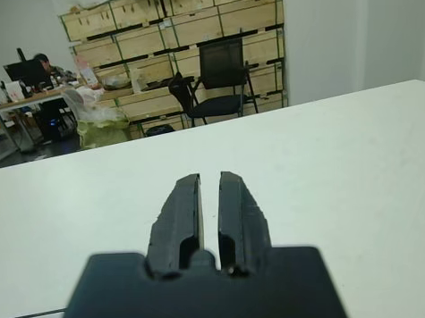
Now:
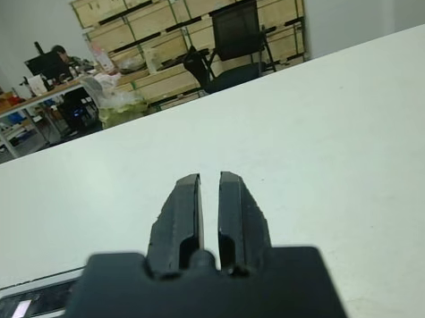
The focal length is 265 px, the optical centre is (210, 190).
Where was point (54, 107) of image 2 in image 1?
[29, 114]
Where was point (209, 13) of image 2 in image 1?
[197, 44]
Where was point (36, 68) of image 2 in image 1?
[15, 73]
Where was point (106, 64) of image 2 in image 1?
[90, 79]
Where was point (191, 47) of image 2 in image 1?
[178, 73]
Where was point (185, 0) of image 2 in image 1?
[175, 28]
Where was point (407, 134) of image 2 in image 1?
[374, 193]
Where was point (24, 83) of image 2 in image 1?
[1, 87]
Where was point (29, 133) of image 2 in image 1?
out of view
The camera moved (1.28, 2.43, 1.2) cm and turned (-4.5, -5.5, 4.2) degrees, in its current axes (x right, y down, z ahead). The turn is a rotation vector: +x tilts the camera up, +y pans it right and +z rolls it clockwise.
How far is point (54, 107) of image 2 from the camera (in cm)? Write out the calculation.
In image 1: (29, 114)
Lens distortion: small
Without the rotation = (29, 114) rotated by (4.5, 5.5, -4.2) degrees = (55, 108)
Parallax in x = 55 - 54 = 1 px, too small to triangulate
Depth by eye ≈ 403.3 cm
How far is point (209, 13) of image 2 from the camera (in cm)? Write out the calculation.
In image 1: (197, 44)
Lens distortion: small
Without the rotation = (197, 44) rotated by (4.5, 5.5, -4.2) degrees = (210, 16)
Parallax in y = 16 - 13 = 3 px, too small to triangulate
Depth by eye ≈ 247.8 cm
